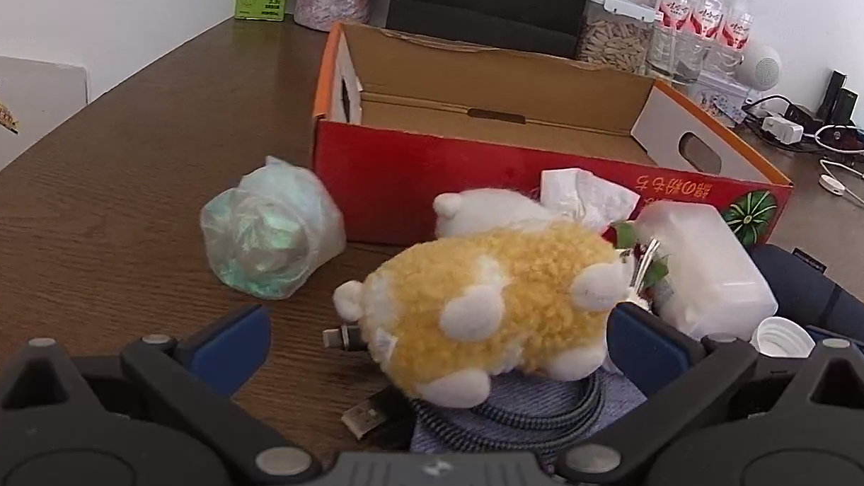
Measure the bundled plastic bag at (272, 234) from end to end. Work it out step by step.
Real size: about 5.3 cm
Edge pixels: (237, 186), (306, 279)
Apparent size = sqrt((306 - 237)^2 + (279 - 186)^2) = 116 px
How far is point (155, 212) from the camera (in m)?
0.278
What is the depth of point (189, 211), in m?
0.287
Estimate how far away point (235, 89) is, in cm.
46.2
